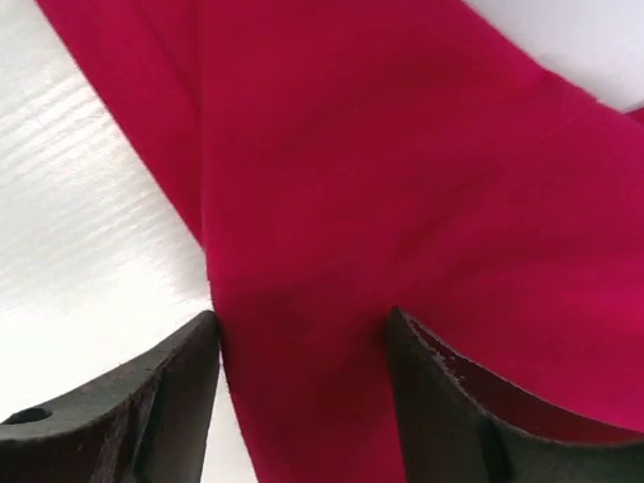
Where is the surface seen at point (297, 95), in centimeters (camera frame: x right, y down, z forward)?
(-0.6, -3.7, 12.8)

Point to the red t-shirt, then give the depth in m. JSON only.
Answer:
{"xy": [418, 200], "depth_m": 0.139}

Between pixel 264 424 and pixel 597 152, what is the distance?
12.6 cm

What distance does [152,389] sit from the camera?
86 millimetres

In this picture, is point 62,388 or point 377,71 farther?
point 62,388

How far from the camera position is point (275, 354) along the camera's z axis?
0.482 feet

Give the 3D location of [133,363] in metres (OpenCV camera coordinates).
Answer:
(-0.038, 0.025, 0.100)

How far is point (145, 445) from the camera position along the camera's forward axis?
0.079 meters

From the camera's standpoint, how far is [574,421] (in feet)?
0.237

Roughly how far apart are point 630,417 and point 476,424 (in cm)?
12.0

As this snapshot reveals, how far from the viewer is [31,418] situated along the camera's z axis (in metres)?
0.071

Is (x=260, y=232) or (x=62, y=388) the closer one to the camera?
(x=260, y=232)

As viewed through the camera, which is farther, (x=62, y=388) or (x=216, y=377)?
(x=62, y=388)

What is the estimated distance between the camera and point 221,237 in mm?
136

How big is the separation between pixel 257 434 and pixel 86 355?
0.065 metres

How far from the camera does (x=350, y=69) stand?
0.127m

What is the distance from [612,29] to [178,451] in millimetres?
157

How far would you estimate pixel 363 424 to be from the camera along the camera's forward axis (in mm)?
153
